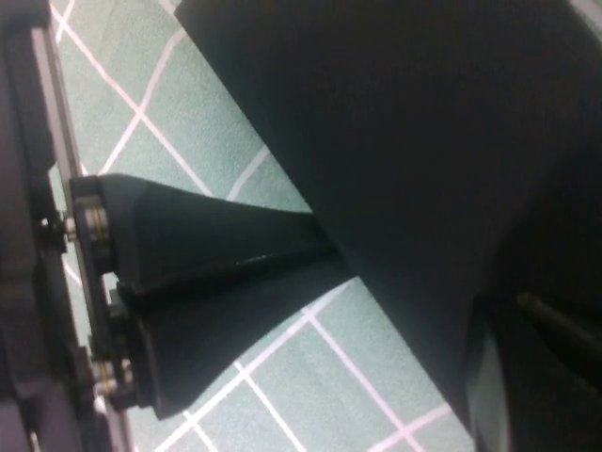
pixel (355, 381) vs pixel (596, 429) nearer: pixel (596, 429)
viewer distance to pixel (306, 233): 15cm
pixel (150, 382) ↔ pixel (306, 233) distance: 5cm
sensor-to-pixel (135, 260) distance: 12cm
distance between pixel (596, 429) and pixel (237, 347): 9cm
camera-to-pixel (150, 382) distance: 13cm
